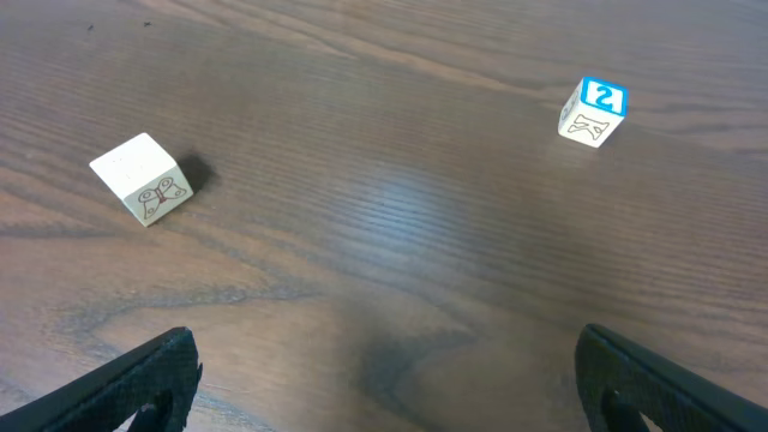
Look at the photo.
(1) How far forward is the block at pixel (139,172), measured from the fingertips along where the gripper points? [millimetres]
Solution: Close to 109 millimetres.
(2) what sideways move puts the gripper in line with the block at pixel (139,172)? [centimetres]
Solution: Should be 11.9 centimetres to the left.
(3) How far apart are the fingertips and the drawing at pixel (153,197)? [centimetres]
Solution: I'd put it at 16.0 centimetres.
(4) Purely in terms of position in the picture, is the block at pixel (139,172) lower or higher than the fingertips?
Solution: The block at pixel (139,172) is higher in the picture.
